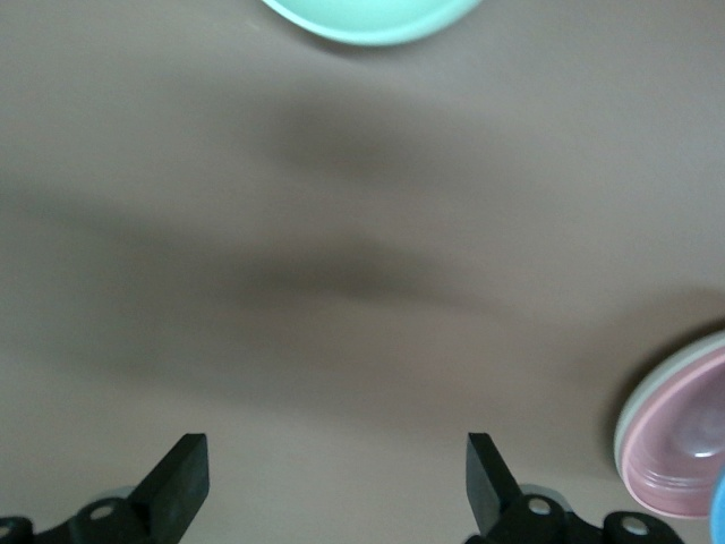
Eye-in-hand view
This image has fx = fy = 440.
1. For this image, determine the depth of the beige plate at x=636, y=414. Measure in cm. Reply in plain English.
The range from the camera to the beige plate at x=636, y=414 is 32.6 centimetres.
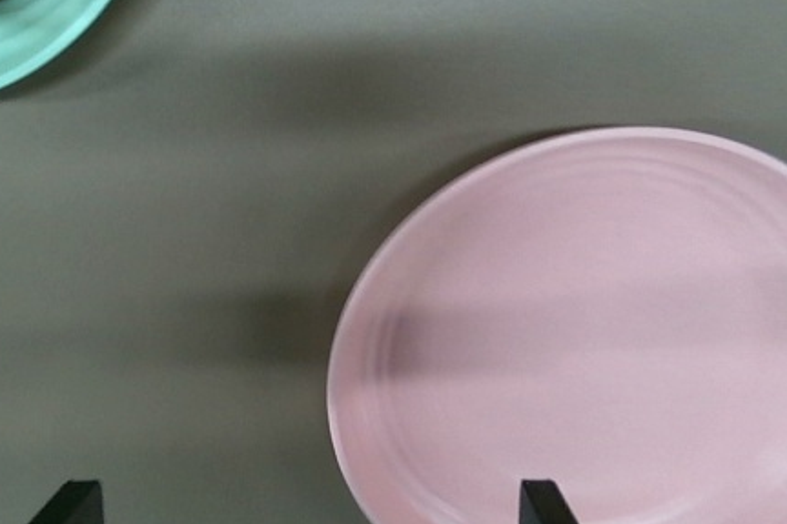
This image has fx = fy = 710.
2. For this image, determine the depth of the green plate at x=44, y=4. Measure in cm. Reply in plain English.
The range from the camera to the green plate at x=44, y=4 is 22.2 centimetres.
